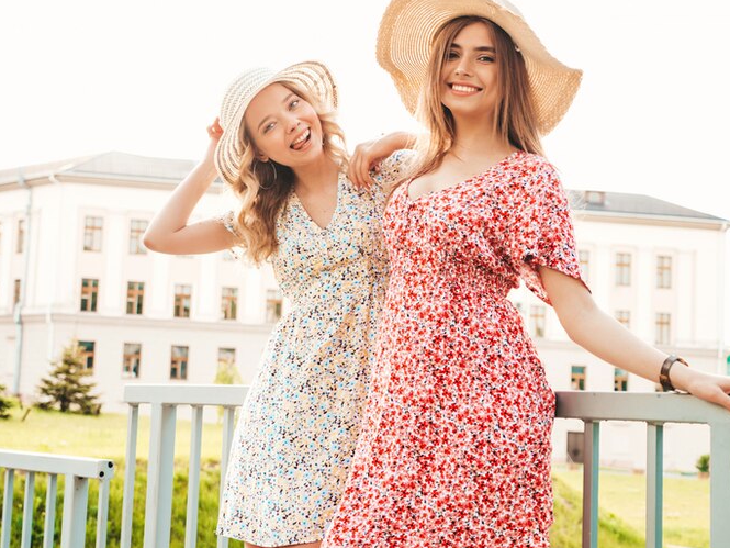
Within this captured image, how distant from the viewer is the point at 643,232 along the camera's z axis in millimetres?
29954

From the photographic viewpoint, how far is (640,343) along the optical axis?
1.35 meters

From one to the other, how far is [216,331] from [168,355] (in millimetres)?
1629

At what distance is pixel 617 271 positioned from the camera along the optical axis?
29.6 meters

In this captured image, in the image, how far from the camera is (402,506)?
140 centimetres

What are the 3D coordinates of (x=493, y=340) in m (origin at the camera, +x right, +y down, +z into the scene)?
(0.20, 0.11, 1.44)

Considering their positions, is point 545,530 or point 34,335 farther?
point 34,335

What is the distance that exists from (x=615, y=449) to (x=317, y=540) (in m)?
29.1

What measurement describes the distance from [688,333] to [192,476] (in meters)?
29.3

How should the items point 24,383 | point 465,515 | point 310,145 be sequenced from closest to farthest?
point 465,515
point 310,145
point 24,383

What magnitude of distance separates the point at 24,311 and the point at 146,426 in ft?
18.9

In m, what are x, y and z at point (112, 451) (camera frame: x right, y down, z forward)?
(-6.38, 4.50, 23.09)

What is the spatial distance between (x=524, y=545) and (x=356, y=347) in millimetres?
467

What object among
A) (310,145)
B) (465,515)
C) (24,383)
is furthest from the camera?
(24,383)

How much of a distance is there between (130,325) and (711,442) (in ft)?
89.8

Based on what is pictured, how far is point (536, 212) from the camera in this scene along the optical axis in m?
1.45

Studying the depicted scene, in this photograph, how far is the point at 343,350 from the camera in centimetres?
167

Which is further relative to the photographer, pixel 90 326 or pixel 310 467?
pixel 90 326

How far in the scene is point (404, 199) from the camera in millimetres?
1543

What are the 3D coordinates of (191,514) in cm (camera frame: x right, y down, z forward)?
(-44, 61, 230)

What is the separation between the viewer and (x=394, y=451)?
142 cm

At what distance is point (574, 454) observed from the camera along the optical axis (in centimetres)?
2983
